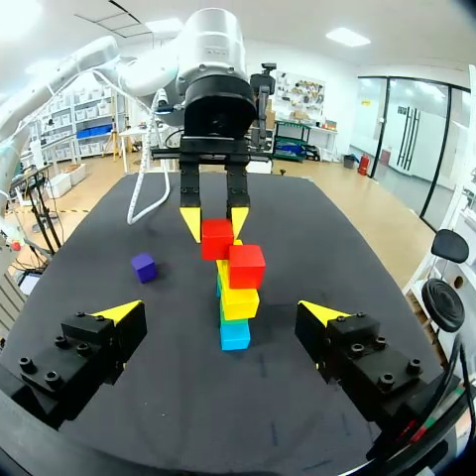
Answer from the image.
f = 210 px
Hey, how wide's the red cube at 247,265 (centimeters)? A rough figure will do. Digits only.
3
